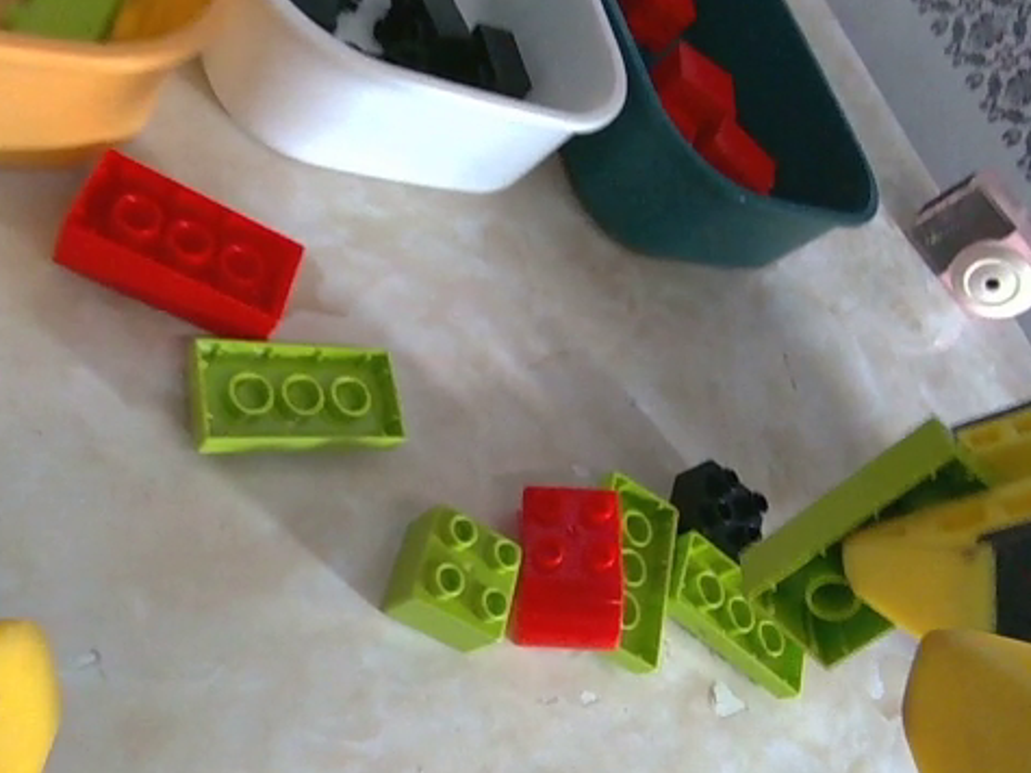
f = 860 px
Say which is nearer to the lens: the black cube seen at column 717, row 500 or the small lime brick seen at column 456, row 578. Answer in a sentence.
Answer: Between the black cube seen at column 717, row 500 and the small lime brick seen at column 456, row 578, the one closer to the camera is the small lime brick.
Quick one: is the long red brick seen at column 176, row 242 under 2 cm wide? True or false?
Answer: false
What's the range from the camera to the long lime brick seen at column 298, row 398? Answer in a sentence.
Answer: The camera sees the long lime brick seen at column 298, row 398 at a depth of 25.8 cm.
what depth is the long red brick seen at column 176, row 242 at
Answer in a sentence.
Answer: From the viewpoint of this photo, the long red brick seen at column 176, row 242 is 24.8 cm away.
